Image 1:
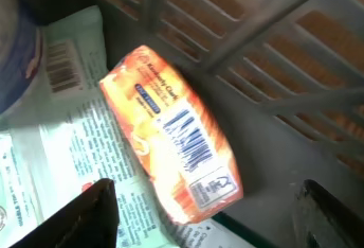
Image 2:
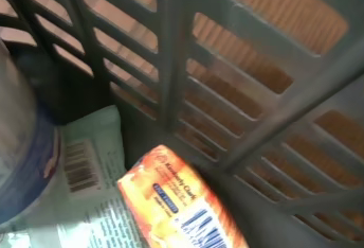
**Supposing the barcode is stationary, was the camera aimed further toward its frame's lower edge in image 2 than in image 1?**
no

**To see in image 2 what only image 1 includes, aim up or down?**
down

